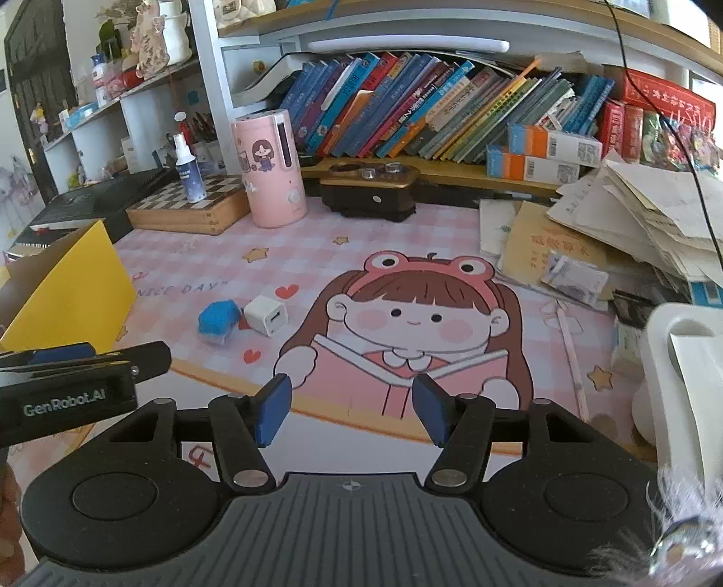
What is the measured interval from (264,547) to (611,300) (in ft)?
1.189

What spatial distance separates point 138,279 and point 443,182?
18.47 inches

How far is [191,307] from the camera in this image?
35.0cm

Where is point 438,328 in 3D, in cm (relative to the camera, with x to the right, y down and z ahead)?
(7.7, 2.4, 28.4)

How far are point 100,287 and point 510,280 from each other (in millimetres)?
443

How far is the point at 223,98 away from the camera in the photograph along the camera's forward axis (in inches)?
19.03

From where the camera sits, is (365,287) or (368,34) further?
(368,34)

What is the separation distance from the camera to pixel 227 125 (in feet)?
1.703

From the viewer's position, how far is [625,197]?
0.271 meters

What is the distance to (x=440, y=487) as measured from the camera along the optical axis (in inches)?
2.13

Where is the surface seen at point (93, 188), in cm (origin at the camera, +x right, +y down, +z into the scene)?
(-83.1, -36.6, 82.5)

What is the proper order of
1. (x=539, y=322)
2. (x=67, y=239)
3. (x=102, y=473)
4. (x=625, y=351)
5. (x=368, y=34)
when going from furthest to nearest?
(x=368, y=34) > (x=67, y=239) > (x=539, y=322) > (x=625, y=351) > (x=102, y=473)

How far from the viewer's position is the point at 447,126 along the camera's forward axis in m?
0.478

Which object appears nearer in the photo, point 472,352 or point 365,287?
point 472,352

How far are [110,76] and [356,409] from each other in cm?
103.3

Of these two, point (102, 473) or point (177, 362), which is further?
point (177, 362)

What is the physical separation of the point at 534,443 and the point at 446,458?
2.1 centimetres

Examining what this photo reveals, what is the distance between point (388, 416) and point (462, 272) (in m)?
0.184

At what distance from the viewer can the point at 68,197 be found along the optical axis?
2.883 ft

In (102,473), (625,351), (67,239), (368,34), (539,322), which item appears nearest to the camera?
(102,473)

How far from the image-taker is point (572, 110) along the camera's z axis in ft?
1.209

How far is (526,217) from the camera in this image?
0.386 m

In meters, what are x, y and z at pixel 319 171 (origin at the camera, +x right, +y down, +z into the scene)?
(-0.048, -0.211, 0.527)
